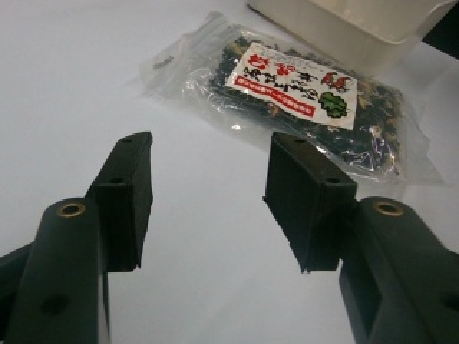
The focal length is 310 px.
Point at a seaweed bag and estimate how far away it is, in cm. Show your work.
Pixel: (263, 88)
Endpoints: (165, 50), (425, 149)
Apparent span = sqrt((425 - 165)**2 + (149 - 50)**2) = 278 px
Actual span ~ 27.9 cm
Depth = focal length * actual span / apparent span = 310 * 27.9 / 278 = 31.1 cm
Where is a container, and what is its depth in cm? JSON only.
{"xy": [362, 32], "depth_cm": 34.9}
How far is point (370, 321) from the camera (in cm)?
6.5
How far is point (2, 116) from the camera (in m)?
0.239
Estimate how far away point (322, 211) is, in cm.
8.0
